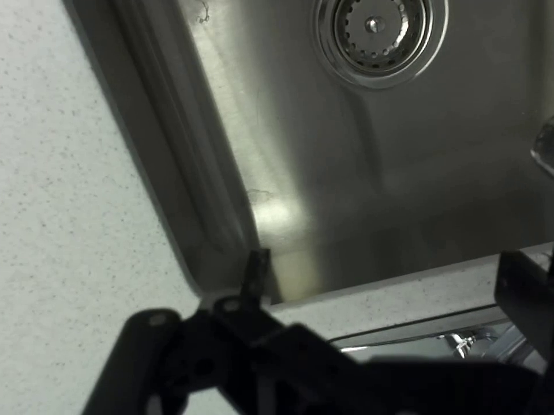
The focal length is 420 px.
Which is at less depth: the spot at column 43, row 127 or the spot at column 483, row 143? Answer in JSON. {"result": "spot at column 43, row 127"}
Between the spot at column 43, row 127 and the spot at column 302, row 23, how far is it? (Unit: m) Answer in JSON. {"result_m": 0.232}
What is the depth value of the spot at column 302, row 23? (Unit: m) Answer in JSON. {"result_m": 0.377}
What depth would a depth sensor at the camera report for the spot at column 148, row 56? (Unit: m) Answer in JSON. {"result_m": 0.346}
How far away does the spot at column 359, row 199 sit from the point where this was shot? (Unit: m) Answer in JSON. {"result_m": 0.428}
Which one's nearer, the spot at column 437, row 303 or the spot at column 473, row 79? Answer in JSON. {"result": "spot at column 437, row 303"}
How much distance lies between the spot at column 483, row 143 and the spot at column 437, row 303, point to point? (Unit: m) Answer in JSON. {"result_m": 0.189}
